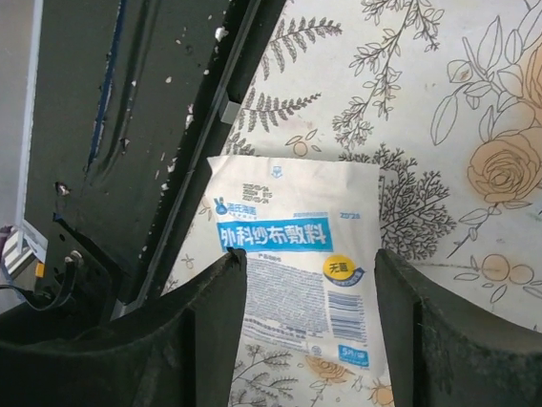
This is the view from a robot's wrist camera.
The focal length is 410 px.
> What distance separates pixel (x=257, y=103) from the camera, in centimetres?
roughly 20.4 cm
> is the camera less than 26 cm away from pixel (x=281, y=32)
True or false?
true
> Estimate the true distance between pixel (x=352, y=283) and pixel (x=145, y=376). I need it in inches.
roughly 5.0 in
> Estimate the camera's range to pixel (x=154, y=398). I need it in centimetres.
roughly 6.7 cm
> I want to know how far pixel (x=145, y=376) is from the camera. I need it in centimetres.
roughly 6.4 cm
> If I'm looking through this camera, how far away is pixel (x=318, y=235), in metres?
roughly 0.180 m
